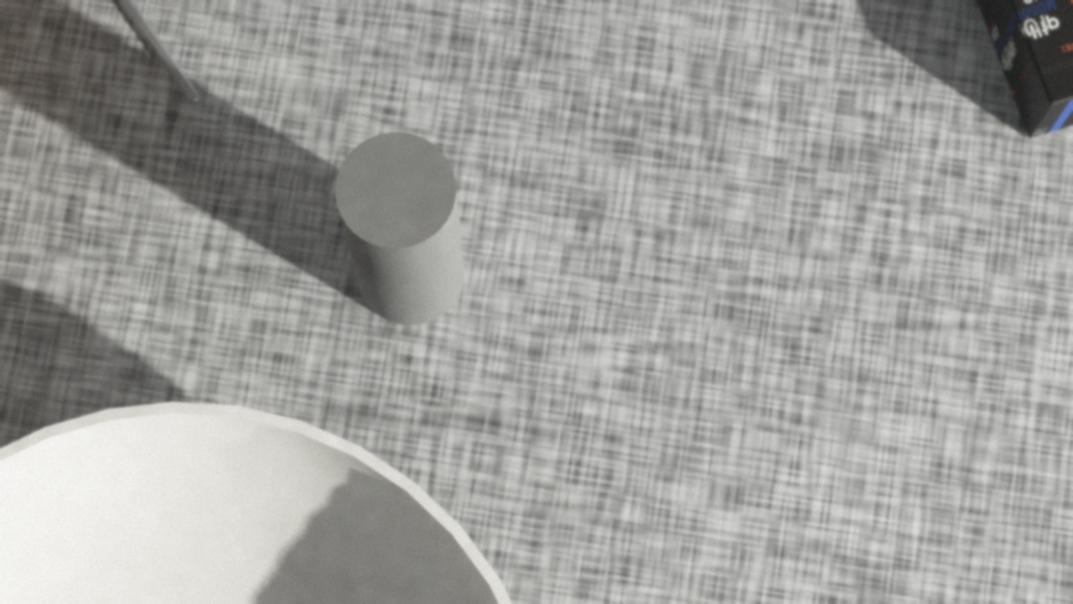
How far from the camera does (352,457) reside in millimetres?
647

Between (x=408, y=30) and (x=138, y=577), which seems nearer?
(x=138, y=577)

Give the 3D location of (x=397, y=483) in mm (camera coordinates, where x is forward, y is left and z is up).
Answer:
(643, 36, -47)

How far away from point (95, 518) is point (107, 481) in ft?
0.04

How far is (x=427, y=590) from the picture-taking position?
66.5cm

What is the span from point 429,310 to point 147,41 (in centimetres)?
11.9

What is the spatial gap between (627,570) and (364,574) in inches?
2.93

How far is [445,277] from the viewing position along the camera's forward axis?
674mm

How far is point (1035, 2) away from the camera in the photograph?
69.9 centimetres

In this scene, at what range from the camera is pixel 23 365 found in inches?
27.78

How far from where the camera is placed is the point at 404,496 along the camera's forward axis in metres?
0.65

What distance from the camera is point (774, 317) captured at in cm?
71.0

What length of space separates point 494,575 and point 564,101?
6.15 inches

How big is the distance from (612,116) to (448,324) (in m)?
0.08

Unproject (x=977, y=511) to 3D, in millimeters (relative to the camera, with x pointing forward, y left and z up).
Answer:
(697, -124, -59)

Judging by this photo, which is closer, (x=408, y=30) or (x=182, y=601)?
(x=182, y=601)

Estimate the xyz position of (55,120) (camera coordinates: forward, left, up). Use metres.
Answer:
(0.723, 0.140, 0.053)

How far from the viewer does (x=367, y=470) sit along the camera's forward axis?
25.52 inches

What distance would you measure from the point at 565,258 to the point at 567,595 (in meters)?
0.10

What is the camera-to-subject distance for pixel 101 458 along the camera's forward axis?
26.10 inches

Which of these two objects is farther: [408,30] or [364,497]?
[408,30]
